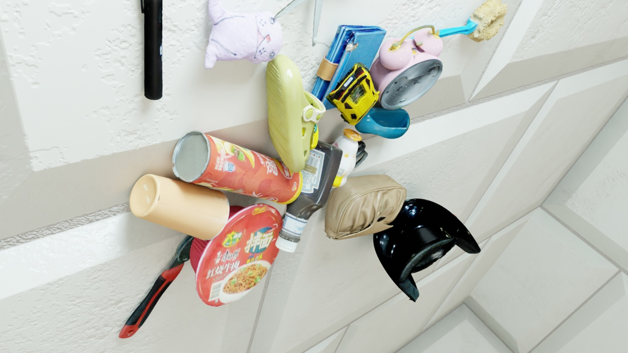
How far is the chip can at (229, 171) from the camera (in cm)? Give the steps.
Opposite edges: (174, 150), (300, 194)
Physical size across the line of sight ≈ 19.8 cm
Apparent size = √((300 − 174)² + (194 − 150)²) = 133 px
Focal length ≈ 450 px
Depth = focal length × physical size ÷ apparent size = 450 × 19.8 ÷ 133 = 67.0 cm
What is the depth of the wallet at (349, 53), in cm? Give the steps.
Opposite edges: (367, 26), (327, 109)
Physical size across the line of sight ≈ 14.1 cm
Apparent size = √((367 − 327)² + (109 − 26)²) = 92 px
Depth = focal length × physical size ÷ apparent size = 450 × 14.1 ÷ 92 = 69.0 cm
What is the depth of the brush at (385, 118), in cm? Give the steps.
Opposite edges: (361, 118), (408, 128)
Physical size across the line of sight ≈ 8.7 cm
Apparent size = √((408 − 361)² + (128 − 118)²) = 48 px
Depth = focal length × physical size ÷ apparent size = 450 × 8.7 ÷ 48 = 81.6 cm
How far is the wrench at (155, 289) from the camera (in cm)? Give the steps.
Opposite edges: (194, 237), (124, 338)
Physical size across the line of sight ≈ 21.3 cm
Apparent size = √((194 − 124)² + (338 − 237)²) = 123 px
Depth = focal length × physical size ÷ apparent size = 450 × 21.3 ÷ 123 = 77.9 cm
